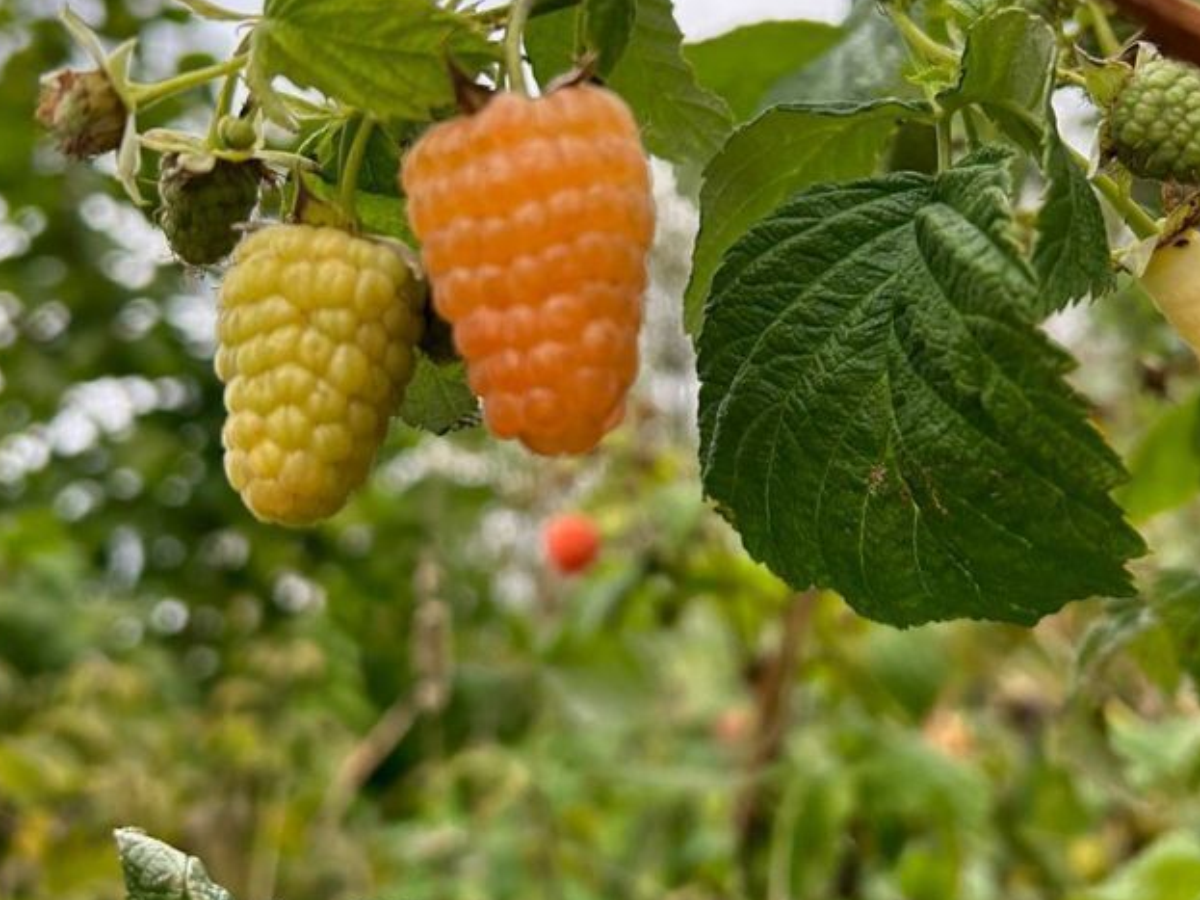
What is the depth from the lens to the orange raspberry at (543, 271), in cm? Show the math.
Opposite edges: (559, 86), (559, 459)
Actual size across the line of sight ~ 2.7 cm
Size in pixels = 459 - 86 = 373 px
Focal length ~ 1430 px
Distance = focal length * actual size / size in pixels = 1430 * 2.7 / 373 = 10.4 cm
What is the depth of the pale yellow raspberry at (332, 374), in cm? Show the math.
Opposite edges: (312, 225), (312, 525)
Actual size across the line of sight ~ 2.4 cm
Size in pixels = 525 - 225 = 300 px
Distance = focal length * actual size / size in pixels = 1430 * 2.4 / 300 = 11.4 cm
